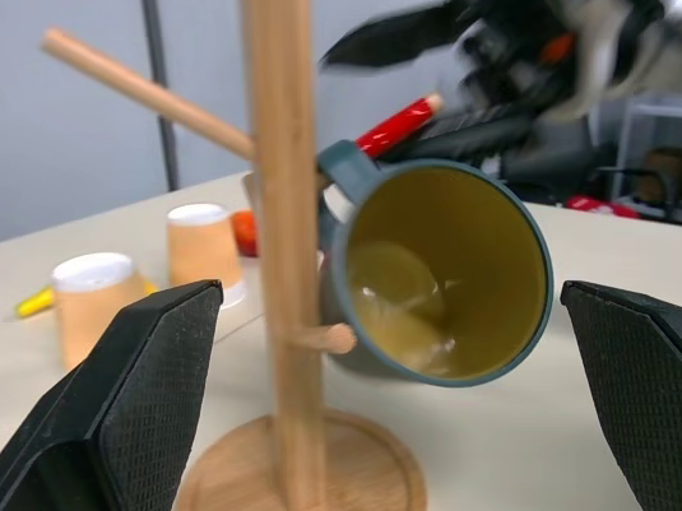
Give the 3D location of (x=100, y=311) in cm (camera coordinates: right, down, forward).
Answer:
(-16.1, 3.8, 33.7)

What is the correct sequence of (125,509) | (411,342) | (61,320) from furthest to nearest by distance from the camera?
(61,320) → (411,342) → (125,509)

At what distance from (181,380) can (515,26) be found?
0.23 meters

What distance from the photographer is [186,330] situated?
8.3cm

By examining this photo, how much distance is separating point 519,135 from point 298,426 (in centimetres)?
16.5

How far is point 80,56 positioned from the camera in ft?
0.53

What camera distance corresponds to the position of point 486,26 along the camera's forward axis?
24.3cm

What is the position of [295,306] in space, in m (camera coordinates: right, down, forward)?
(-0.018, 0.020, 0.198)

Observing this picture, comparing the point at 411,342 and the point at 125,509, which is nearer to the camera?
the point at 125,509

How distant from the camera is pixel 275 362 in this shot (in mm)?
207

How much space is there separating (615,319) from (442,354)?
0.13m

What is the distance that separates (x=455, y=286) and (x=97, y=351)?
17.7 centimetres

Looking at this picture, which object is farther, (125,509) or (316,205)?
(316,205)

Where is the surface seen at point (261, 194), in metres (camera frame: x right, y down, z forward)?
(-0.028, -0.022, 0.181)

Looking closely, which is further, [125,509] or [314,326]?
[314,326]

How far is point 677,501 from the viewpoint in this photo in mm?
65

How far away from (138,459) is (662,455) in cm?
7.1

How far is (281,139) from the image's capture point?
0.576 feet

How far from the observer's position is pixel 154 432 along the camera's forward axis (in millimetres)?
70

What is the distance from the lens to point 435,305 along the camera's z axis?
0.742 feet

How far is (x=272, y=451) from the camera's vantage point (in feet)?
0.92

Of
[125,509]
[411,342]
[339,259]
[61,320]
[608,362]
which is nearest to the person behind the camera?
[125,509]

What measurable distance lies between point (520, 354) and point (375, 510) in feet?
0.40
